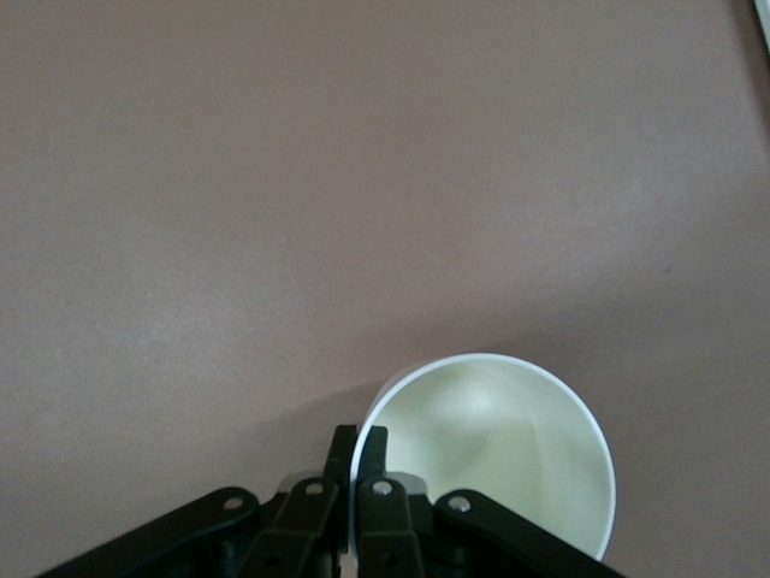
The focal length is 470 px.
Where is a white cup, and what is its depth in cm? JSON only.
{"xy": [485, 422], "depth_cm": 20.2}
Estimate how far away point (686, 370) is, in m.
0.258
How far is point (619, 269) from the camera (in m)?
0.261
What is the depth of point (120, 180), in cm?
25.0
